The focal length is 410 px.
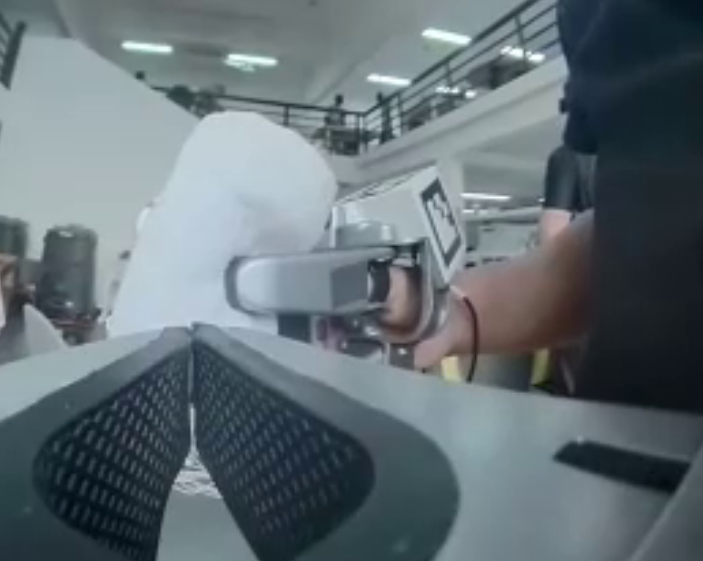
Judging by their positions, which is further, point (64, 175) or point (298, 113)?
point (298, 113)

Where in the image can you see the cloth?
(216, 221)

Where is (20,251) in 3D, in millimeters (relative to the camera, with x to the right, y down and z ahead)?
(-3597, -57, 3711)

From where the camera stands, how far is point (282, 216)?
0.189 metres

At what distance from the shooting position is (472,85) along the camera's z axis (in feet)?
17.590

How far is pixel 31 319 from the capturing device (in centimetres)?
128.3

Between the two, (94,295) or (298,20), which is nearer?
(94,295)

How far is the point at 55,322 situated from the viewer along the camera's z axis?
12.440 ft

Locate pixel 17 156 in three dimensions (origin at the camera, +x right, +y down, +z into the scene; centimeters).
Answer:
(-408.7, -130.6, 386.1)

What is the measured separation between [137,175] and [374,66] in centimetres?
641.7

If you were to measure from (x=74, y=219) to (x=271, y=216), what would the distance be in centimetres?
521.2

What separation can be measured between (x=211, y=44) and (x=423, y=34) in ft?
15.363

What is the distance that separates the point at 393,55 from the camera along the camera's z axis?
8.432 meters

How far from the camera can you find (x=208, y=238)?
0.168 m

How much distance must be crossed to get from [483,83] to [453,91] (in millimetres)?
535

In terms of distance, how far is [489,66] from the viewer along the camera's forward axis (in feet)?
16.300

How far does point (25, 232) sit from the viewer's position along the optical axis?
3819mm
